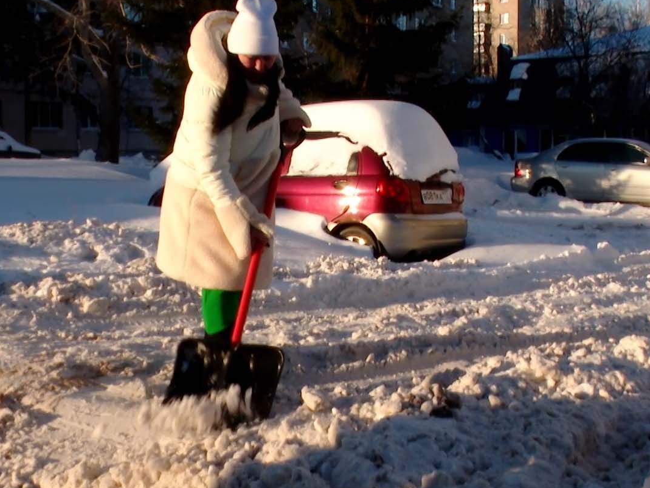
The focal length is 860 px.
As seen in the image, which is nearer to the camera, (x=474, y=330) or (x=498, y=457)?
(x=498, y=457)

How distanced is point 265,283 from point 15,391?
4.26ft

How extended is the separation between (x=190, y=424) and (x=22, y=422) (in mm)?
785

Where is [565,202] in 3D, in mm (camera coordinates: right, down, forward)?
(4441, -762, 15974)

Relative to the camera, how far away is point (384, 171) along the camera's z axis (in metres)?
8.11

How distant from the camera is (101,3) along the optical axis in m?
20.4

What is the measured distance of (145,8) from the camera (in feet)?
62.5

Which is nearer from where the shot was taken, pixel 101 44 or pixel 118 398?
pixel 118 398

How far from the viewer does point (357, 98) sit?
22945mm

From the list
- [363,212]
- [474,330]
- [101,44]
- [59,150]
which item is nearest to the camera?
[474,330]

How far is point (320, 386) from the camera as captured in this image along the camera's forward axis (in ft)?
14.0

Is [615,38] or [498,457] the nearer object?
[498,457]

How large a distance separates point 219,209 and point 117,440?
3.46 ft

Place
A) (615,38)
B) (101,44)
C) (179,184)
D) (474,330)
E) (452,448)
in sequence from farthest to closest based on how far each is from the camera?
(615,38) > (101,44) > (474,330) > (179,184) > (452,448)

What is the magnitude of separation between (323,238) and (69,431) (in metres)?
4.62

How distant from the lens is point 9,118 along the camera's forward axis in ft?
130

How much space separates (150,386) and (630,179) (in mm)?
14231

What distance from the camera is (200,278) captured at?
150 inches

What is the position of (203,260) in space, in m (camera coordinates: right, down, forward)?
(-0.54, 0.07, 3.80)

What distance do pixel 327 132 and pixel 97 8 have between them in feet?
45.1

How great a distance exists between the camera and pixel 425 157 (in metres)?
8.41

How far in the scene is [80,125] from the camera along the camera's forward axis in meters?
41.8

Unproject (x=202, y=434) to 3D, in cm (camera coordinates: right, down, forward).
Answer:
(-50, 78, 357)
